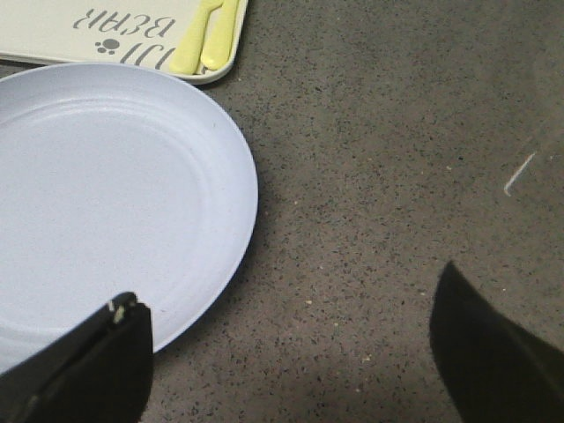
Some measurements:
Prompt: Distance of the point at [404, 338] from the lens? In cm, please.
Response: 25.6 cm

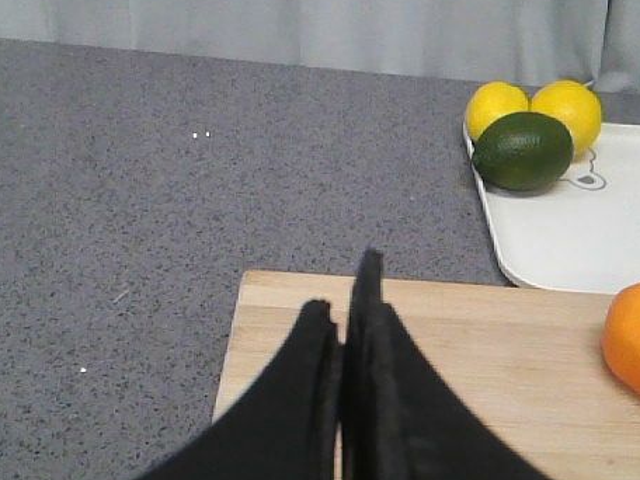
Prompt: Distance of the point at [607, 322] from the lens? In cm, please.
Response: 39.9 cm

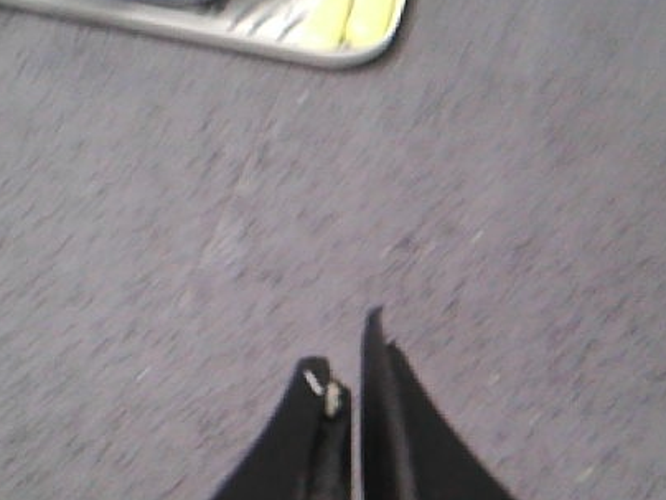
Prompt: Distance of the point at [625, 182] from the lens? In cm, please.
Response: 38.9 cm

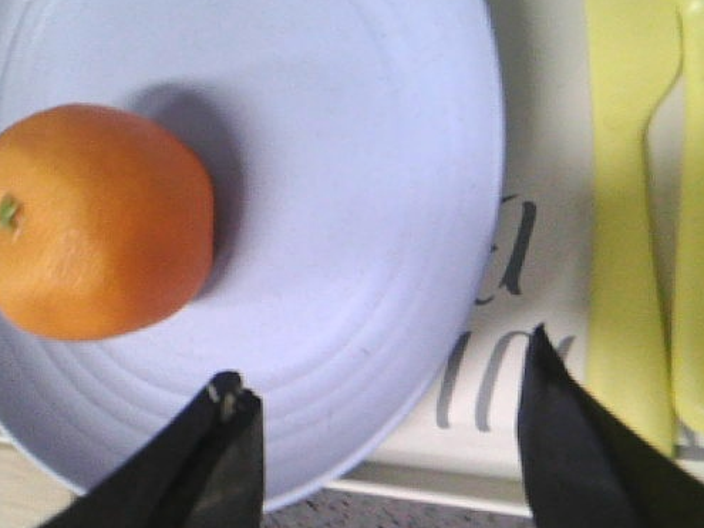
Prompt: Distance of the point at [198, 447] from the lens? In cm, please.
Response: 9.0 cm

